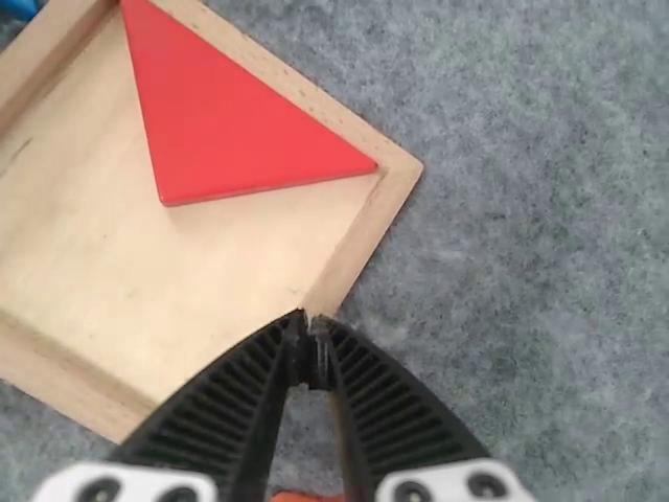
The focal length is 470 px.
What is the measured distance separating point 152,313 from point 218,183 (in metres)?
0.044

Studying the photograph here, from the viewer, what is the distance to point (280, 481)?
0.483ft

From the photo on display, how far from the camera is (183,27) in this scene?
0.147 m

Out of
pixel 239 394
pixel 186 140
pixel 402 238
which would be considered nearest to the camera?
pixel 239 394

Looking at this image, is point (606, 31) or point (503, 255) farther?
point (606, 31)

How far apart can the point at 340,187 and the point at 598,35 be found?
0.127 meters

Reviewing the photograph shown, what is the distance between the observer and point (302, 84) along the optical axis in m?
0.154

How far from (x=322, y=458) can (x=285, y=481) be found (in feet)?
0.043

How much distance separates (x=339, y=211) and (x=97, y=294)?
78mm

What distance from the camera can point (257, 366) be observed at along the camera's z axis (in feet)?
0.348

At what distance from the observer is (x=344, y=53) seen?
0.547ft

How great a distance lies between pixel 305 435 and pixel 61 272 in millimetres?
89

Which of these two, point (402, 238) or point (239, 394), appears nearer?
point (239, 394)

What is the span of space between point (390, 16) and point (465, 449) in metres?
0.149

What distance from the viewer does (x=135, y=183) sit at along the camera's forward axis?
14.6cm

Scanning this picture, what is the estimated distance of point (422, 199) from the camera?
0.550 feet

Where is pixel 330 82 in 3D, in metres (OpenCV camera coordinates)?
(-0.005, -0.059, 0.165)

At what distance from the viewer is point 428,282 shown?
16.4 cm

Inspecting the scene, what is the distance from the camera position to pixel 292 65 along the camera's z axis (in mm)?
162

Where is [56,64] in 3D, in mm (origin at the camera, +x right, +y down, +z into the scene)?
(-86, -56, 141)

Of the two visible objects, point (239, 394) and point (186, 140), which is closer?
point (239, 394)

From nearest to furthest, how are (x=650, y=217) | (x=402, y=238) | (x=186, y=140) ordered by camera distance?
(x=186, y=140) → (x=402, y=238) → (x=650, y=217)

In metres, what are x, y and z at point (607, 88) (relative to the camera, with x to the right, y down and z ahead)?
(0.106, -0.065, 0.190)
